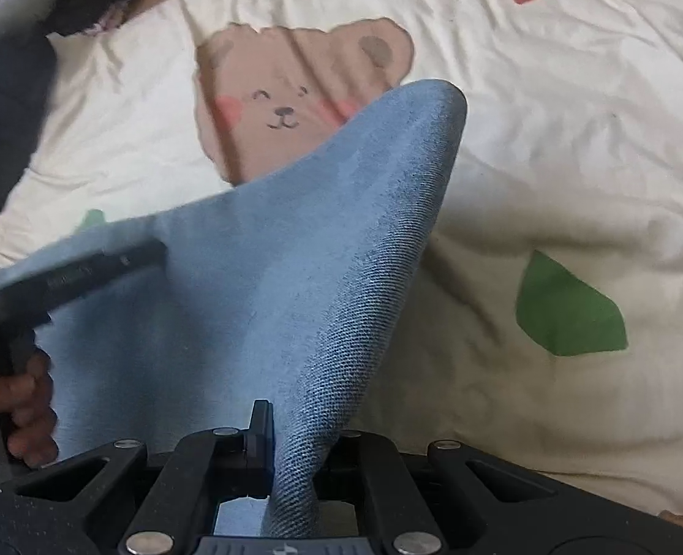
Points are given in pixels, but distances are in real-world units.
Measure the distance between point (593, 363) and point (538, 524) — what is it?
200 mm

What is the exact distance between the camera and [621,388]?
0.214 meters

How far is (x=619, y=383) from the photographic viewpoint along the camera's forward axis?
0.707 ft

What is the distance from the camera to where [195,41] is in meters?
0.388

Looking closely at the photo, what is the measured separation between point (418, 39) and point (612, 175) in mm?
171

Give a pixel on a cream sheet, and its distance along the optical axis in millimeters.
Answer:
(567, 133), 259 millimeters

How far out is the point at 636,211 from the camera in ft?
0.757

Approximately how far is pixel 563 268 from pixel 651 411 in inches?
3.86

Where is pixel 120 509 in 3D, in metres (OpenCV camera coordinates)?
(-0.037, 0.040, 0.065)

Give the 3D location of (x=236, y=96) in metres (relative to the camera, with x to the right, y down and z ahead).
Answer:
(-0.084, -0.152, 0.354)

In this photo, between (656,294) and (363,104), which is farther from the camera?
(363,104)

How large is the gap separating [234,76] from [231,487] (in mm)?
356

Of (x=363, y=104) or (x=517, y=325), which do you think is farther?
(x=363, y=104)

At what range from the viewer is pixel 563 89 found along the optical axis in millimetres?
265

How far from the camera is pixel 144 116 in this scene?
390 millimetres

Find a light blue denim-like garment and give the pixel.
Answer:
(323, 255)

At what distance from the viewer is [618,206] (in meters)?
0.236

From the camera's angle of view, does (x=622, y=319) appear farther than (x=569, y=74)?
No

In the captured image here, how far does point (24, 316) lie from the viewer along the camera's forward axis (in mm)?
208
